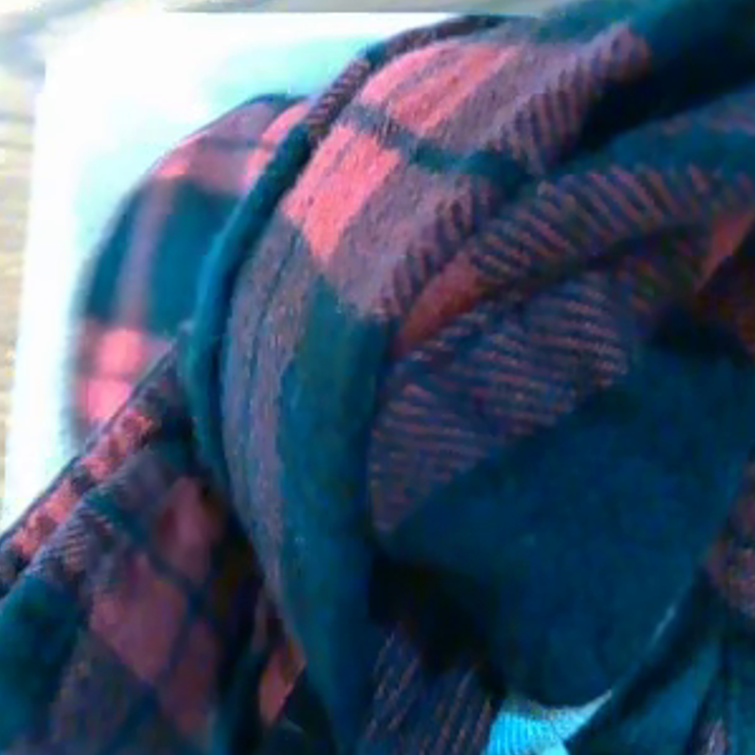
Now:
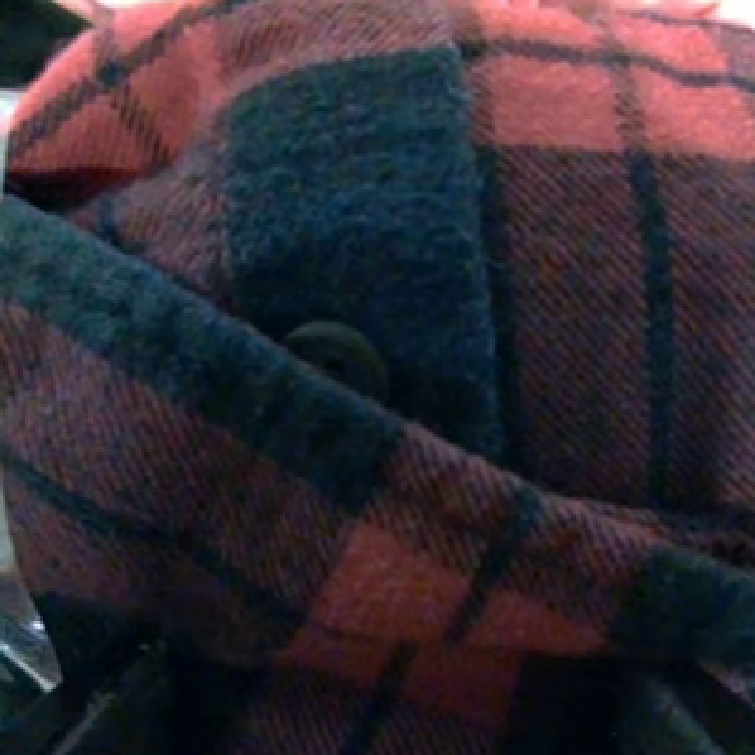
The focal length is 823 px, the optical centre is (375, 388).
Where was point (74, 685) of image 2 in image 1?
on the gripper
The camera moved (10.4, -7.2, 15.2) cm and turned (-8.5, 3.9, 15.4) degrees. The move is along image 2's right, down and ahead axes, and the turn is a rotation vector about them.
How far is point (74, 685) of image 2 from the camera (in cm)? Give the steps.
Match in image 1: it moves with the camera, so can't triangulate
Estimated depth: about 7.8 cm
